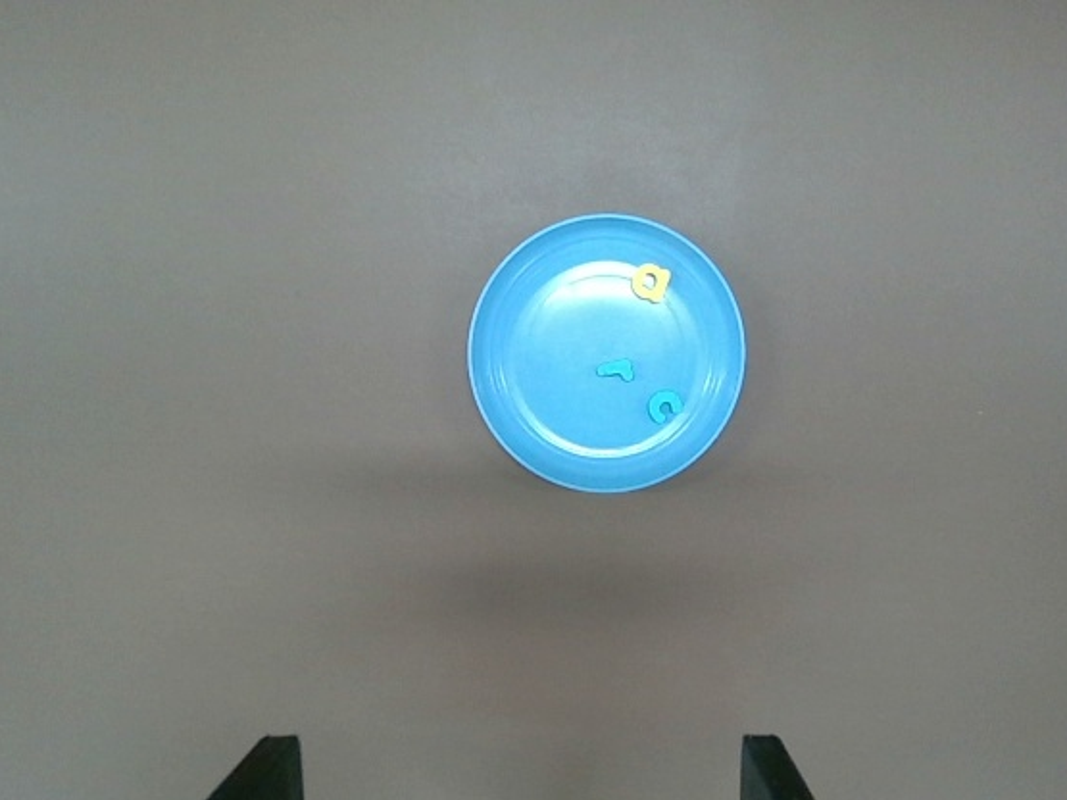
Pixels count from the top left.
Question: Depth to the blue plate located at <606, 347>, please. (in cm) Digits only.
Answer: 54.9

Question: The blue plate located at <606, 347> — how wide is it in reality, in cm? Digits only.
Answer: 19.6

